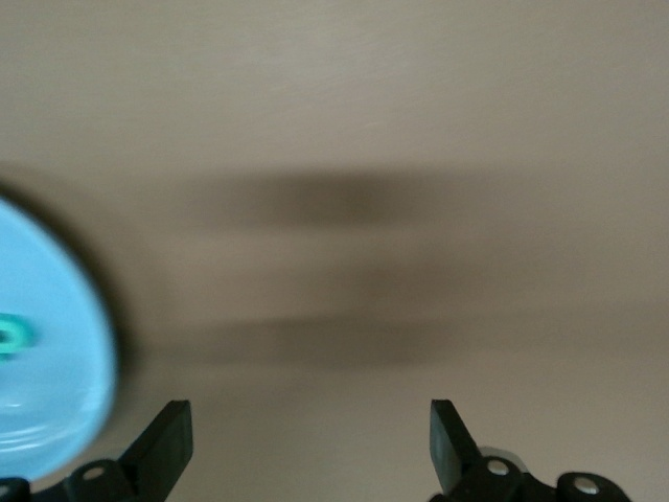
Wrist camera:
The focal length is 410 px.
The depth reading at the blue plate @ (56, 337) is 236 millimeters.
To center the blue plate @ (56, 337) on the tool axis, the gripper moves 155 millimeters left and 8 millimeters up.
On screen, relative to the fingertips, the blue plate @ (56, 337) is higher.
